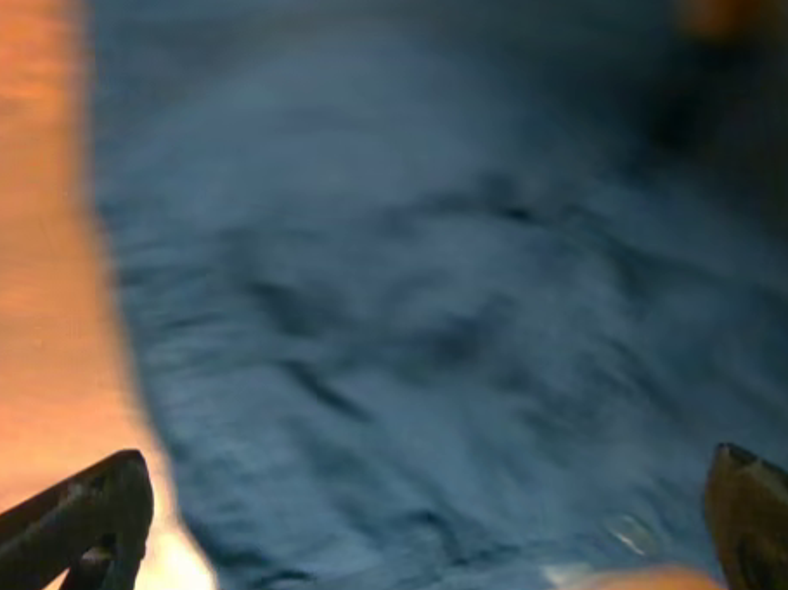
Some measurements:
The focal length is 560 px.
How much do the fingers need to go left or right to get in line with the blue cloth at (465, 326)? right by 0.020 m
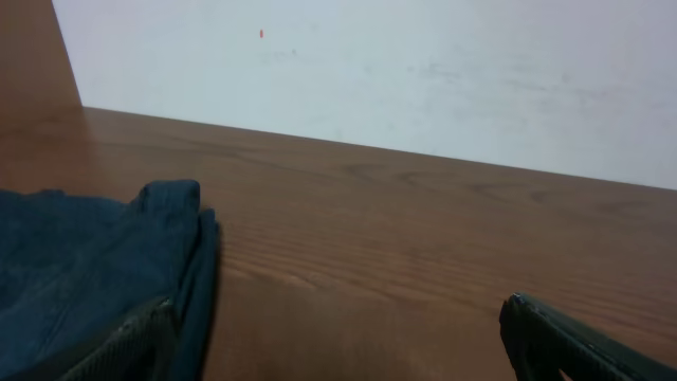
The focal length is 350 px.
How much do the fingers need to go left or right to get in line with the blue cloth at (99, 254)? left by 0.190 m
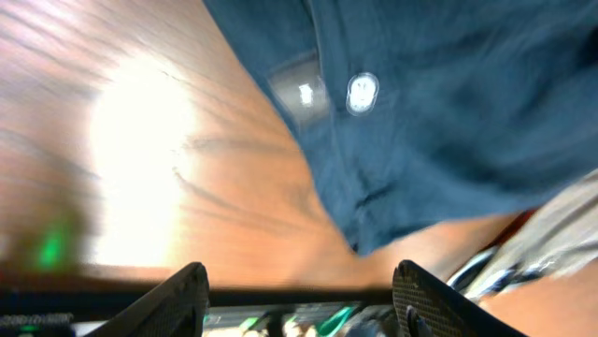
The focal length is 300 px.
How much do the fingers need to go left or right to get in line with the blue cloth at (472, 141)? right by 0.148 m
